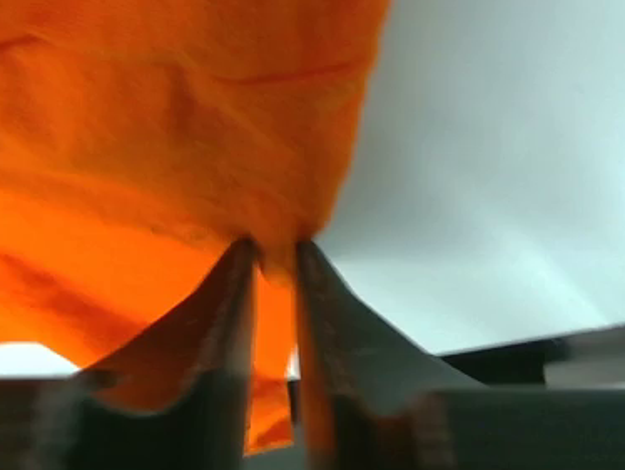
What's the 3D distance pixel [385, 84] to pixel [498, 79] in cm? No need to be exact.

roughly 2 cm

depth of pixel [485, 255] relative to pixel [457, 27], how much more
[cm] No need to be exact.

About 5 cm.

Say which is nearer to the lens: pixel [567, 337] or pixel [385, 84].

That's pixel [385, 84].

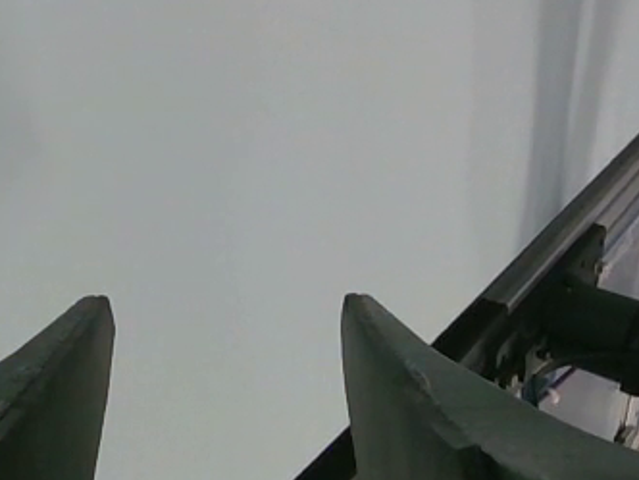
What's the 3D distance pixel [503, 93] to pixel [264, 78] in cm? No need to be exact.

roughly 21 cm

depth of pixel [557, 249] relative to pixel [491, 193], how much more
[cm] No need to be exact.

About 13 cm.

Say which is nearer to the lens: pixel [503, 93] or pixel [193, 477].

That's pixel [193, 477].

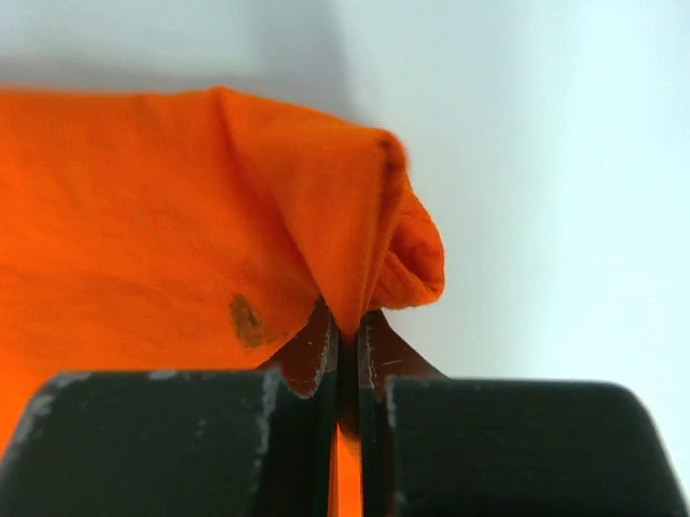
What's the 3D distance pixel [136, 260] to pixel [83, 64] in cm? No need to be exact.

roughly 8 cm

Say which is nearer to the lens: pixel [632, 263] or pixel [216, 29].

That's pixel [216, 29].

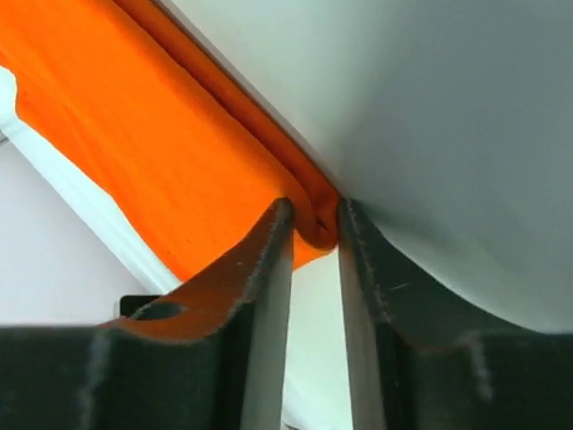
What's the 3D distance pixel [238, 114] to pixel [423, 181] in cm? No need to be exact.

roughly 7 cm

Say which is nearer to the lens: pixel [305, 168] or pixel [423, 181].

That's pixel [423, 181].

